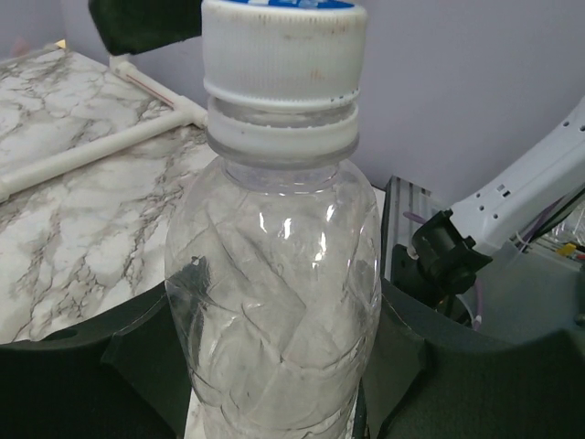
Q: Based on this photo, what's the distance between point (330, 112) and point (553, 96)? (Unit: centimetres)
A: Around 69.4cm.
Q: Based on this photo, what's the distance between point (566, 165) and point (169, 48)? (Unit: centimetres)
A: Around 69.4cm.
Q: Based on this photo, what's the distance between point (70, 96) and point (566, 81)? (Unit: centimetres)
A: Around 82.2cm.
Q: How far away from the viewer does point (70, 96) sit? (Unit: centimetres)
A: Around 61.3cm.
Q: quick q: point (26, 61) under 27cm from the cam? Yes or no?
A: No.
